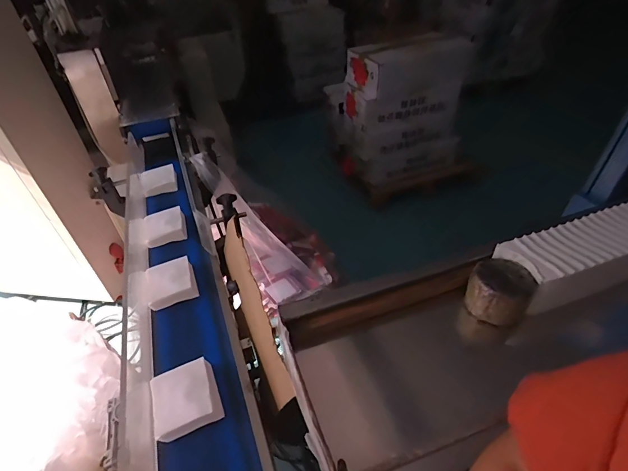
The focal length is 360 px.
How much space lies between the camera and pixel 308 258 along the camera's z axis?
1.779 metres

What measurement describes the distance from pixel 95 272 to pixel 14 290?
599 millimetres

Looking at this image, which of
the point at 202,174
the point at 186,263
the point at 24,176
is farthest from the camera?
the point at 24,176

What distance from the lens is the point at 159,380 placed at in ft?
1.905

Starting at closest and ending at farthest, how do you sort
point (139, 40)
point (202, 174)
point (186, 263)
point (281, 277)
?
point (186, 263) < point (202, 174) < point (281, 277) < point (139, 40)

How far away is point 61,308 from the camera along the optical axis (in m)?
1.859

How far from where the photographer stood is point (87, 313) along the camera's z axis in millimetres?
1805

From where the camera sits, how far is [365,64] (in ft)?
7.122

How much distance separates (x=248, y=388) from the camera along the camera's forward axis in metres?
0.599

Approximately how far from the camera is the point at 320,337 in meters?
0.622

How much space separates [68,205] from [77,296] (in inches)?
25.18

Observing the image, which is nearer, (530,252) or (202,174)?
(530,252)

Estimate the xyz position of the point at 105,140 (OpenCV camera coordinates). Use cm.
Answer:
(-81.5, -36.8, 136.8)

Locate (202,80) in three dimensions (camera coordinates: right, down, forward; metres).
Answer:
(-0.658, -0.905, 2.082)

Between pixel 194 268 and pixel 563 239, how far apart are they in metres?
0.712

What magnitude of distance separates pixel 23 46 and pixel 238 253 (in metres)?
1.155

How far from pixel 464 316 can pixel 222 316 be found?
1.495 feet

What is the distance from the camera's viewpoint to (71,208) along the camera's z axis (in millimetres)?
1399

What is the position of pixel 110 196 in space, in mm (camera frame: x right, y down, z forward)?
(-578, -108, 994)

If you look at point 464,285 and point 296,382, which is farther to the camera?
point 464,285

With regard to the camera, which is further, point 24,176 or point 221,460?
point 24,176

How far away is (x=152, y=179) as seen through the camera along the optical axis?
42.61 inches

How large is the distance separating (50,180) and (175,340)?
1.043 metres
